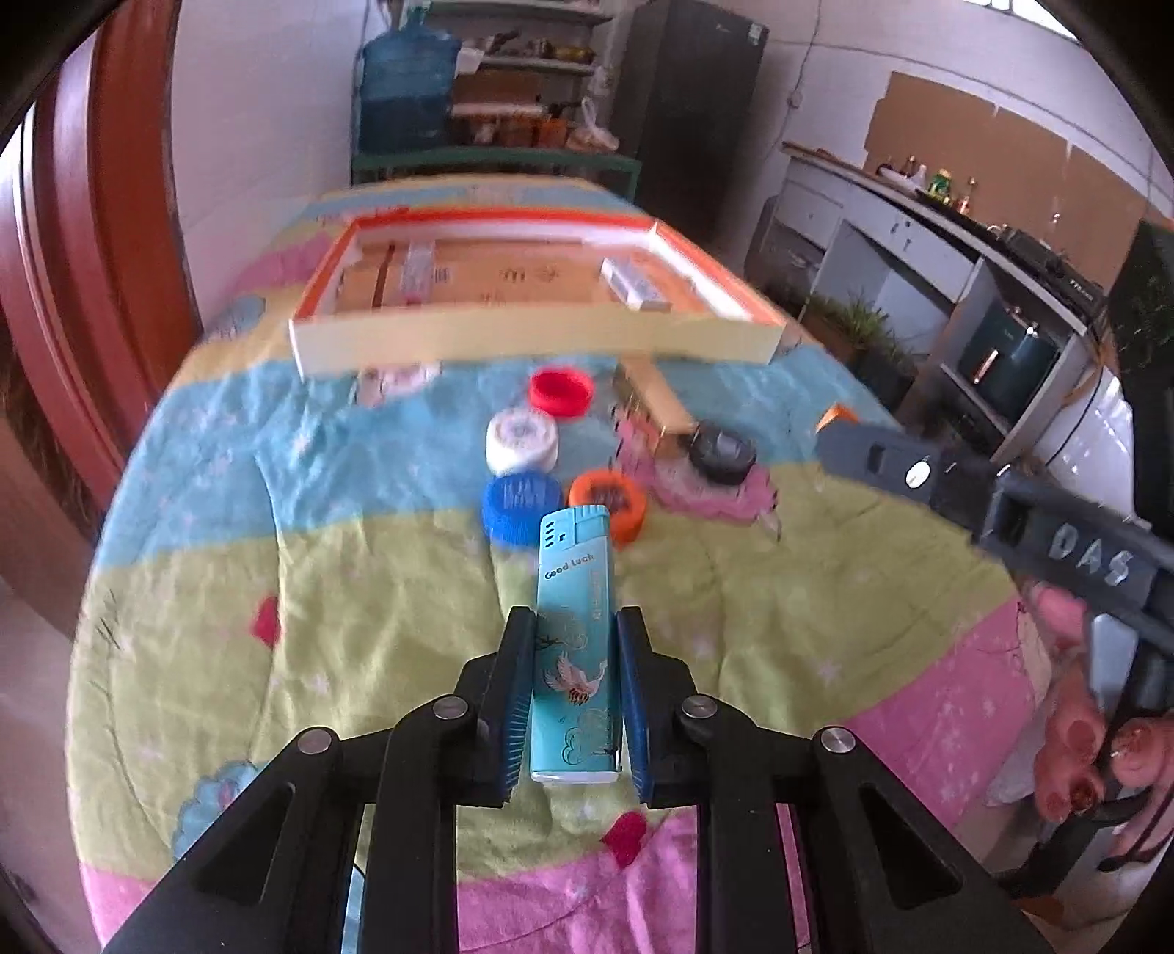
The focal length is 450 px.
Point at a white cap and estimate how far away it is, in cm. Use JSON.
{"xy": [523, 435], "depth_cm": 18.2}
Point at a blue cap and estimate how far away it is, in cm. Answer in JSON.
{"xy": [515, 501], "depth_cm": 15.9}
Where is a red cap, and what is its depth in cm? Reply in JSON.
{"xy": [564, 392], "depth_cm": 21.8}
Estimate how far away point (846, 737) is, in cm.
6.4
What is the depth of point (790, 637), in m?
0.151
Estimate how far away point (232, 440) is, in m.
0.169
